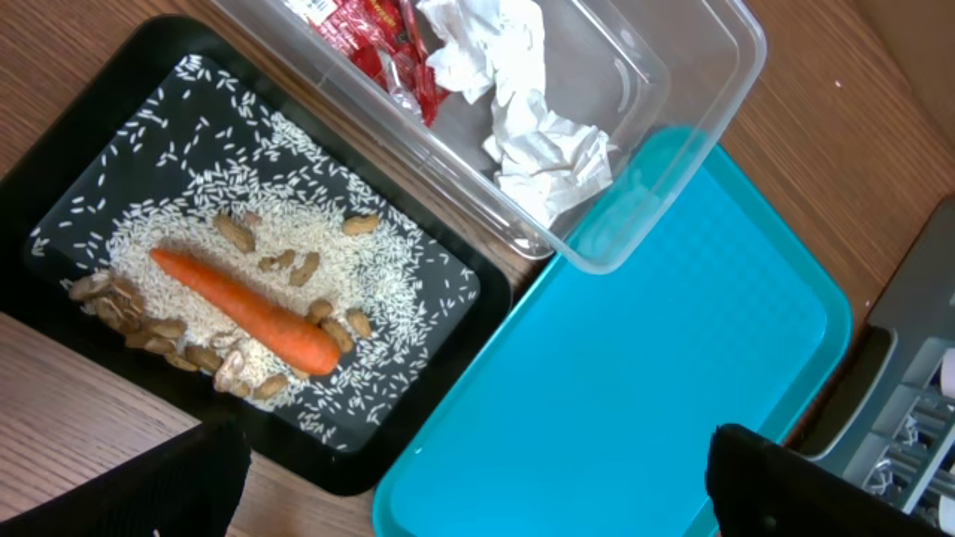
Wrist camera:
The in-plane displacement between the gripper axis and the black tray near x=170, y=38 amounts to seven inches left and three inches up.
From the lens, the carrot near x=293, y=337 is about twelve inches away.
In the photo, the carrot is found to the left of the gripper.
